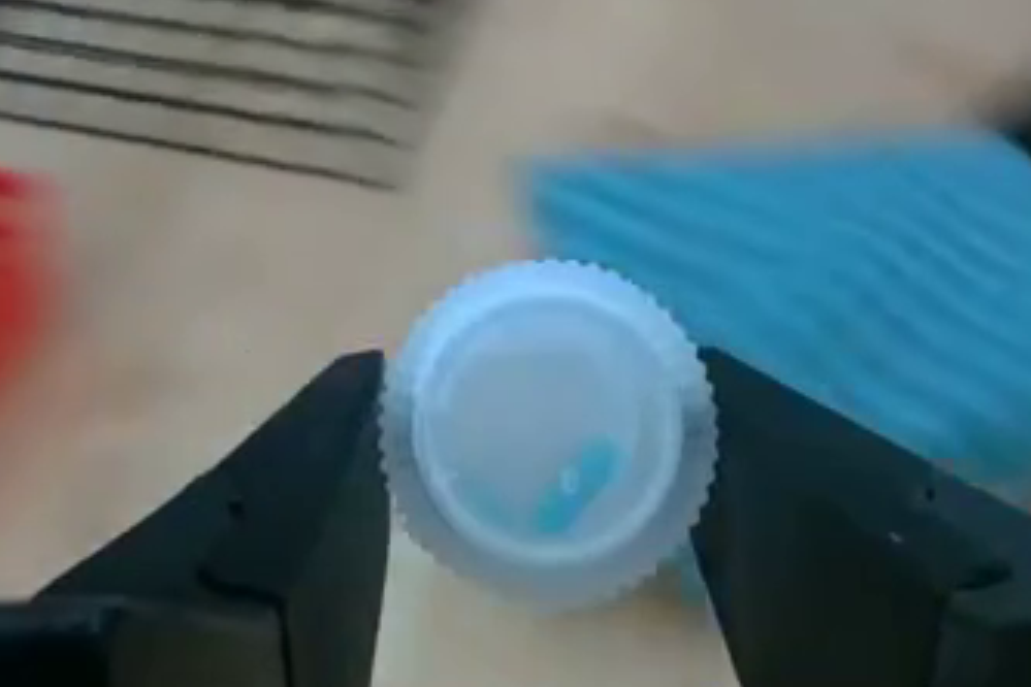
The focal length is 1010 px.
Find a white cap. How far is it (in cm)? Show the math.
Position in the image: (546, 413)
Opposite edges: (548, 261), (548, 604)
Apparent size = 604 - 261 = 343 px
Physical size ≈ 3.1 cm
Depth = focal length × physical size / apparent size = 1010 × 3.1 / 343 = 9.1 cm
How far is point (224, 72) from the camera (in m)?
0.471
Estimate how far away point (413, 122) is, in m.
0.445
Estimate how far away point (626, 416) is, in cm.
9.1
